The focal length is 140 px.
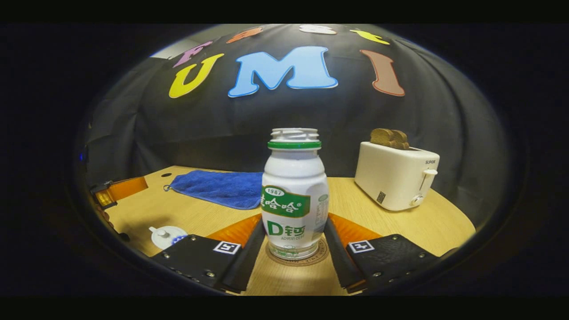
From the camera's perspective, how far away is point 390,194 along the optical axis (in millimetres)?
196

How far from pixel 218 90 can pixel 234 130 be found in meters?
0.22

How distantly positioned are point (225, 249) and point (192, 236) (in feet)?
0.10

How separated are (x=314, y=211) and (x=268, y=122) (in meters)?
0.36

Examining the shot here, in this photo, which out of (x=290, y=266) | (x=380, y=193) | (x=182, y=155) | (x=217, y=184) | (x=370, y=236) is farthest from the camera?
(x=182, y=155)

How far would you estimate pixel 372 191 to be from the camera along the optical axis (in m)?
0.26

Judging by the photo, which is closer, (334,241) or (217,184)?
(334,241)

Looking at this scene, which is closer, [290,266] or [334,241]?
[334,241]

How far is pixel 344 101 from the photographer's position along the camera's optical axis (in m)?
0.31

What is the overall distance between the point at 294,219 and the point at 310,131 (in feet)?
0.25

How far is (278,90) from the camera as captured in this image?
13.33 inches

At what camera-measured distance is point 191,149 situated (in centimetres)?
51.7

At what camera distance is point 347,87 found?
288 mm

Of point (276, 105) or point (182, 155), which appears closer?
point (276, 105)

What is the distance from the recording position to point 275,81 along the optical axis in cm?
32.3

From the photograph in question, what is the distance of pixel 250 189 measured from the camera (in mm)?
316

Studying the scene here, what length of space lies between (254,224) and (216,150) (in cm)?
46.2

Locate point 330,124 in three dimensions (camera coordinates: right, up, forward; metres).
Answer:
(0.133, 0.154, 0.359)

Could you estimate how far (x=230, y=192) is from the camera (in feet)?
1.00

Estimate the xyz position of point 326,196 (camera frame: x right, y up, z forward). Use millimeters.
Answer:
(34, -24, 105)

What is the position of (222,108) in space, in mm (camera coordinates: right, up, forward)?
(-224, 255, 396)

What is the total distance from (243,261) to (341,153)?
406 millimetres

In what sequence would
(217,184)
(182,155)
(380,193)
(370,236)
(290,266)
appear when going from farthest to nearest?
(182,155), (217,184), (380,193), (290,266), (370,236)
